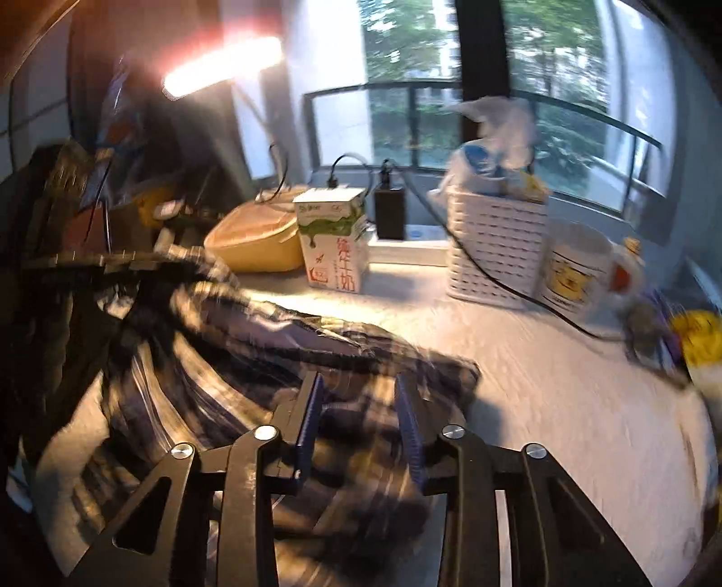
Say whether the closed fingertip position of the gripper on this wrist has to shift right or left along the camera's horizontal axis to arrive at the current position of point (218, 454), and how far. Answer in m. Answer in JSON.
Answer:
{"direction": "left", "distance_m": 0.043}

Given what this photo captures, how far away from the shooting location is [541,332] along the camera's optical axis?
22.6 cm

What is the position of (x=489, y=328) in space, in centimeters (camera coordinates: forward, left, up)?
(24.1, -12.3, -1.7)

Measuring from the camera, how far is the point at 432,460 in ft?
0.23

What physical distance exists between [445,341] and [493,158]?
165mm

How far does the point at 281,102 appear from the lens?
1456mm

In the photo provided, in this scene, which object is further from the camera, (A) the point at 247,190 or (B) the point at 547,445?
(A) the point at 247,190

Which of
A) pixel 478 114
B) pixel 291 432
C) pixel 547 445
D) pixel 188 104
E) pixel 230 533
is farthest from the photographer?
pixel 188 104

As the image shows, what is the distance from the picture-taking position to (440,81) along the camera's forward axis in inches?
49.67

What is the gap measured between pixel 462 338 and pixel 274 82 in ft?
6.60

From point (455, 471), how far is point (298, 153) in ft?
6.82

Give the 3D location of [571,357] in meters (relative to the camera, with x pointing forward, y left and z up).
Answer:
(0.197, -0.193, -0.043)

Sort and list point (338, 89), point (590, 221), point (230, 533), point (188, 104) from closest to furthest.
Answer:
point (230, 533), point (188, 104), point (590, 221), point (338, 89)

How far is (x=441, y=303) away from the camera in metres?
0.28

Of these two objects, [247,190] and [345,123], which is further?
[345,123]

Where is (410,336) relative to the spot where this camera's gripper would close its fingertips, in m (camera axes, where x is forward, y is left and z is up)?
(0.117, -0.046, 0.013)

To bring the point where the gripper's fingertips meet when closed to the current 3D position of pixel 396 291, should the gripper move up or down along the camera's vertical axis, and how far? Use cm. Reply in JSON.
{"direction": "up", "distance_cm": 5.6}

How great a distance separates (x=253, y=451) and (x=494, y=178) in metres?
0.23

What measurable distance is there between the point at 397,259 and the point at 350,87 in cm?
181.6

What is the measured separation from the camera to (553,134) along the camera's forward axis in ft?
3.51

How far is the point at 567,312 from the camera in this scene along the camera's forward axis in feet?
0.74

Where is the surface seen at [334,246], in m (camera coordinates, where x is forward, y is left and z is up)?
(0.276, 0.024, 0.064)

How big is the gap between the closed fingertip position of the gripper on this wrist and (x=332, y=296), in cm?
18.3

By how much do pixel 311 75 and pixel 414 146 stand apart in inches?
36.32

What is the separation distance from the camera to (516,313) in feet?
0.82

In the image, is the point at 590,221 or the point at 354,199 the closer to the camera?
the point at 354,199

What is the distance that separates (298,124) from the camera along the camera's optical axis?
160.4 centimetres
